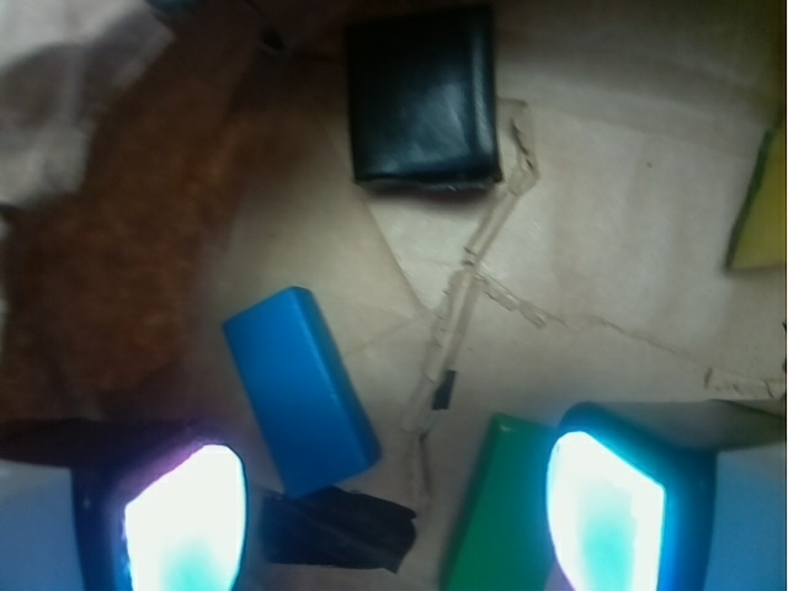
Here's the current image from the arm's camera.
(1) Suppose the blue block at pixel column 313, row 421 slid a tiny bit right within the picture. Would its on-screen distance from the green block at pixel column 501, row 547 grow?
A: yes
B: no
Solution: B
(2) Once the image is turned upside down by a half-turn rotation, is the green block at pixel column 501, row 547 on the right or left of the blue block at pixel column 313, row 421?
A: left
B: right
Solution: A
